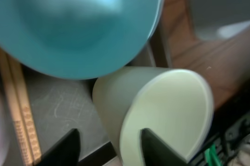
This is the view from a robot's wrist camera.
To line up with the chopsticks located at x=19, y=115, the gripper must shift left.
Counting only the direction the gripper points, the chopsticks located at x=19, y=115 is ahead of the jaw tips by 0.041 m.
